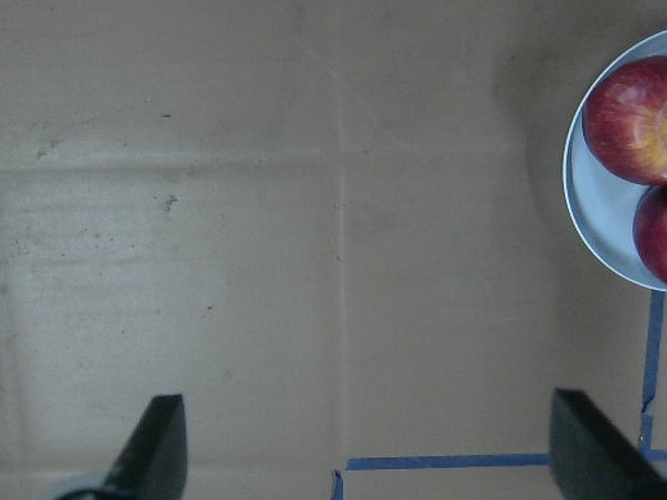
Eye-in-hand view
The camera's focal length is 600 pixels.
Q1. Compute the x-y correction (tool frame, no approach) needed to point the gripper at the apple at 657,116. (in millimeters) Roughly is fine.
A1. 181 right and 84 up

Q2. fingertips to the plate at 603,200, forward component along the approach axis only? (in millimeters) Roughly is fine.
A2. 255

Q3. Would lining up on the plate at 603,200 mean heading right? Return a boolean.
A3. True

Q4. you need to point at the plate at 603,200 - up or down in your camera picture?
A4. up

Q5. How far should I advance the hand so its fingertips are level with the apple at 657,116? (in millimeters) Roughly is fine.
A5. 191

